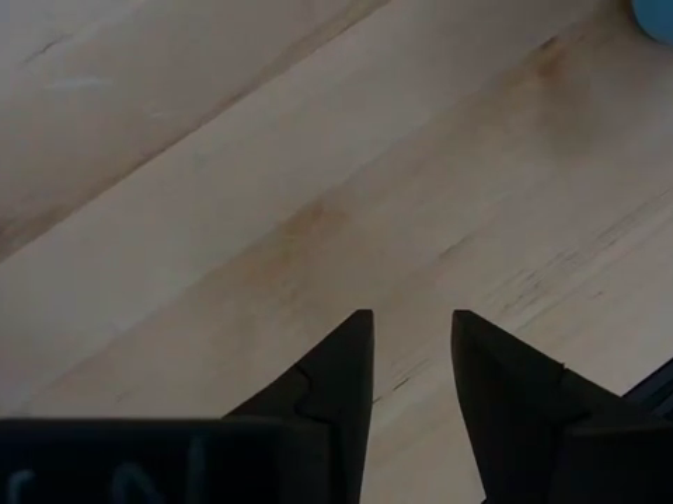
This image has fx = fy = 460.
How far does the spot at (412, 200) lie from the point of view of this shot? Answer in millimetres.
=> Maybe 180 millimetres.
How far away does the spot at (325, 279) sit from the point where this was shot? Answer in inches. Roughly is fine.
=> Roughly 7 inches from the viewpoint.
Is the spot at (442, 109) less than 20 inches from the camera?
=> Yes.
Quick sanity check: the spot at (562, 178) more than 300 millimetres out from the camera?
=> No.
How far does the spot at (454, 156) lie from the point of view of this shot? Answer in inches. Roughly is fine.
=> About 7 inches from the camera.
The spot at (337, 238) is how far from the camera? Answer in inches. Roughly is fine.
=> Close to 7 inches.
